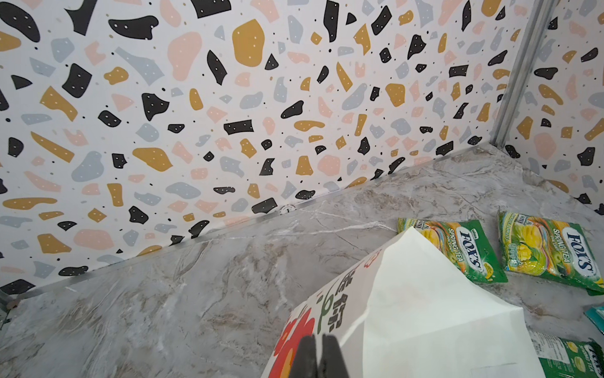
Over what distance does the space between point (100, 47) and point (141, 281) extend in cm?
38.0

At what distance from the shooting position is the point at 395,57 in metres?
0.559

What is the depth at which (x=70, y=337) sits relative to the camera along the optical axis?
497mm

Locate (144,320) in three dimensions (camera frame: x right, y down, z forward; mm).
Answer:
(-270, 212, 499)

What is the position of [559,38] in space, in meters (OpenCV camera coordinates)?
(0.558, -0.304, 0.570)

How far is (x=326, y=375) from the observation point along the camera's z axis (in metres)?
0.074

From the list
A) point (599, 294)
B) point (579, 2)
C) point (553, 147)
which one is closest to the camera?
point (599, 294)

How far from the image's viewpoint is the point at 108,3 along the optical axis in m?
0.400

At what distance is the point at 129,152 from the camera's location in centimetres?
51.3

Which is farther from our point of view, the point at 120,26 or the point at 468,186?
the point at 468,186

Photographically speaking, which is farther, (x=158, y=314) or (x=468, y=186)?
(x=468, y=186)

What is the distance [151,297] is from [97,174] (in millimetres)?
225

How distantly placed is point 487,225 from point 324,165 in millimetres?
364

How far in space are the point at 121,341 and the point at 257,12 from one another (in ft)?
1.783

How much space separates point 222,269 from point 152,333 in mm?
142

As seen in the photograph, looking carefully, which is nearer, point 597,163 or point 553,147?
point 597,163

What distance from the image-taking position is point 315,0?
0.467m

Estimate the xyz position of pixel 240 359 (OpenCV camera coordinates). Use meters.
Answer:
(-0.091, 0.242, 0.426)

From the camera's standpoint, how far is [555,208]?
0.545 m

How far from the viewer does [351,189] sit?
0.678 meters

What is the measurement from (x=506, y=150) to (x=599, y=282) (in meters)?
0.437

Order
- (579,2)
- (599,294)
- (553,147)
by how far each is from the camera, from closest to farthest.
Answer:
1. (599,294)
2. (579,2)
3. (553,147)

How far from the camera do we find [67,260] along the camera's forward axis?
58.8cm
